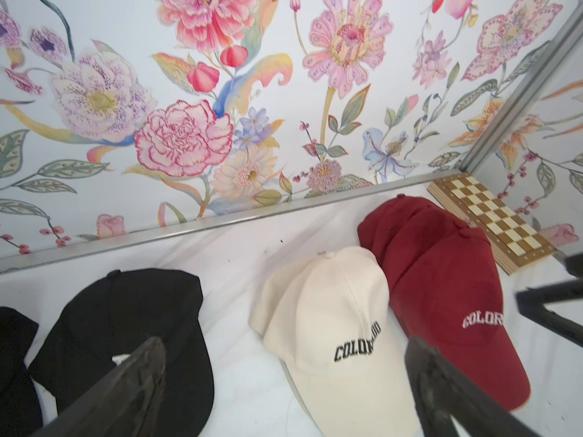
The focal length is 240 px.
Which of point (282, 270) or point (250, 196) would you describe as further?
point (250, 196)

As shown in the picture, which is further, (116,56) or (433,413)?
(116,56)

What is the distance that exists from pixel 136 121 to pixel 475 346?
578mm

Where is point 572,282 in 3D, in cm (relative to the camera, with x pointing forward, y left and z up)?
(15.3, -17.0, -3.6)

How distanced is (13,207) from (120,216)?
138 millimetres

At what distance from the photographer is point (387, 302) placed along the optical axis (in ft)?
1.20

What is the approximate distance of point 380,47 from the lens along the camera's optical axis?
0.41 metres

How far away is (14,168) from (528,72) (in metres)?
0.98

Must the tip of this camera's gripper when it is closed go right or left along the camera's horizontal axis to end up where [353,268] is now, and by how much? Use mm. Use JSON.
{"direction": "right", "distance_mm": 84}

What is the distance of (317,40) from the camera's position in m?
0.37

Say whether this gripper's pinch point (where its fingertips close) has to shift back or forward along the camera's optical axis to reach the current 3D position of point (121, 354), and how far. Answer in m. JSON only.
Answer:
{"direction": "forward", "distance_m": 0.180}

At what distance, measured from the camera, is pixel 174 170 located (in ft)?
1.40

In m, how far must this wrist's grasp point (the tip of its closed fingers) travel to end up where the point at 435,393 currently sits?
0.05

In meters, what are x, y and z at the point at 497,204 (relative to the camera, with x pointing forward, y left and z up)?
(0.583, -0.481, 0.032)

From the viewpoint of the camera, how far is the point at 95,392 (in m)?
0.07

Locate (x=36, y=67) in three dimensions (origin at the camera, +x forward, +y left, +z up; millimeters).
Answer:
(274, 296, 164)

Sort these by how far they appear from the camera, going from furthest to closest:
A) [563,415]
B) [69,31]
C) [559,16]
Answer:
[559,16]
[563,415]
[69,31]

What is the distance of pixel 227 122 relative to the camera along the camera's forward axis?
0.41 metres

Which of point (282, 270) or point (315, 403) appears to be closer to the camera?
point (315, 403)

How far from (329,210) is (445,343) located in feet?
0.97

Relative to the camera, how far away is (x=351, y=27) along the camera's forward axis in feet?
1.22

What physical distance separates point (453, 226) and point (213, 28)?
1.404ft

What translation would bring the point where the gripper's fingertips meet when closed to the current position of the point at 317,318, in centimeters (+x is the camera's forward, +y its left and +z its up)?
(22.4, -3.6, -7.2)

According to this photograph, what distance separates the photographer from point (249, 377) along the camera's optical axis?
34.4 centimetres

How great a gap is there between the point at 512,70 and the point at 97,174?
0.85 meters

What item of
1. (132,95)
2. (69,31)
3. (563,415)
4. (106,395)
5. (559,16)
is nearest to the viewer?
(106,395)

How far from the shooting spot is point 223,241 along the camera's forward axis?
1.541 ft
